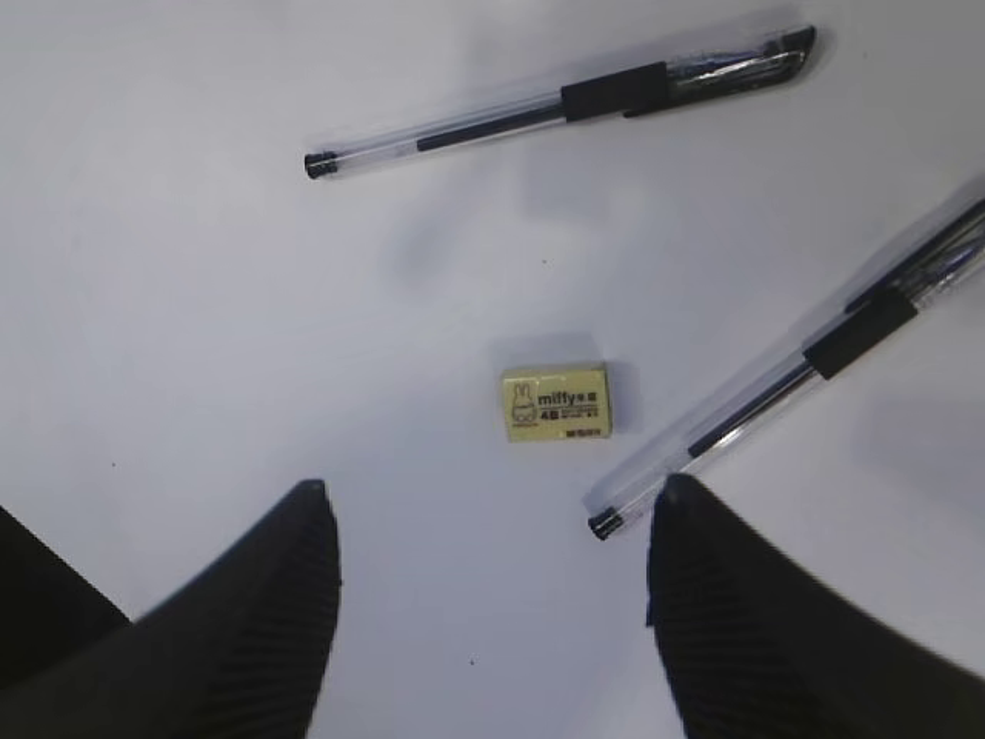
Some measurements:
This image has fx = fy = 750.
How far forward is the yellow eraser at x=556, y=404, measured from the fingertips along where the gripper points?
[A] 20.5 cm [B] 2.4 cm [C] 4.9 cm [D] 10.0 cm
[D] 10.0 cm

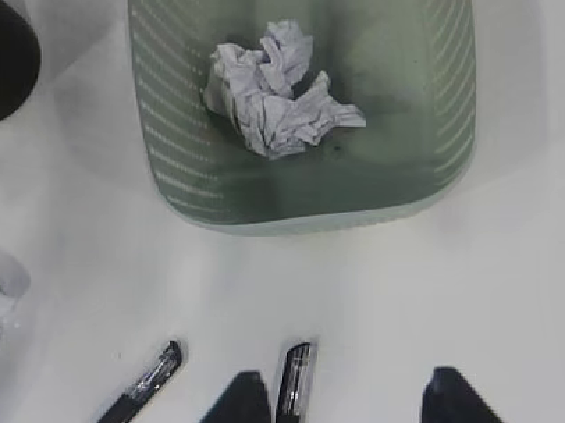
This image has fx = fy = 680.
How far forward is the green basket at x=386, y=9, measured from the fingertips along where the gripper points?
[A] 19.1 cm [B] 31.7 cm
[B] 31.7 cm

